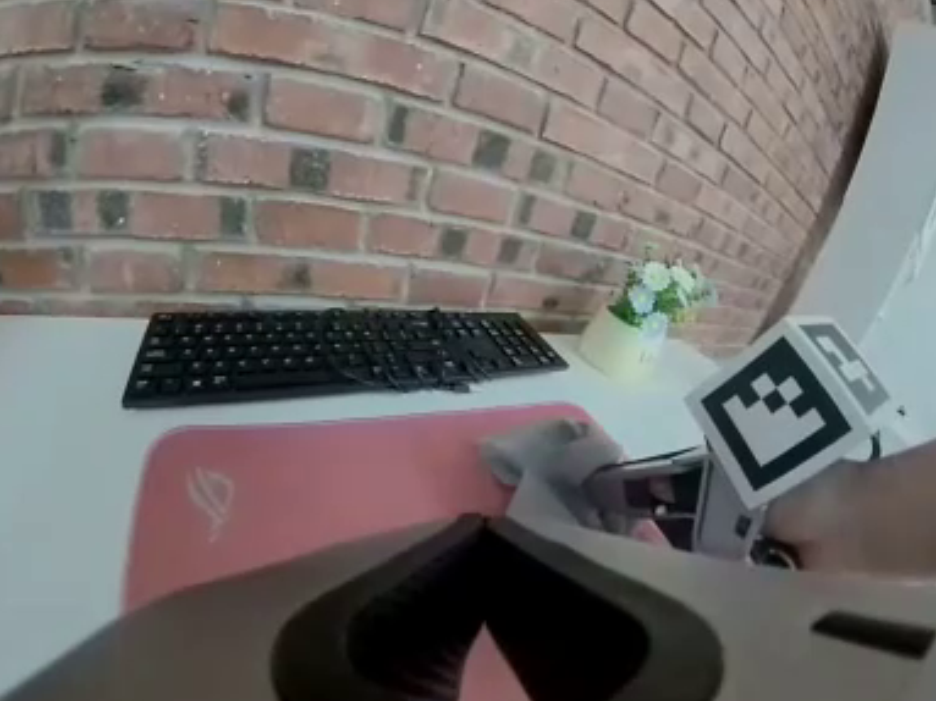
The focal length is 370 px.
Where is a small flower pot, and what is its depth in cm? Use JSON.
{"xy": [624, 352], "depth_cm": 48.1}
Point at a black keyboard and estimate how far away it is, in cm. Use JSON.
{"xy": [196, 357], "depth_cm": 26.3}
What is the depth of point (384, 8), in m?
0.271
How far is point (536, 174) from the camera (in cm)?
44.1
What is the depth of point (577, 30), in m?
0.353
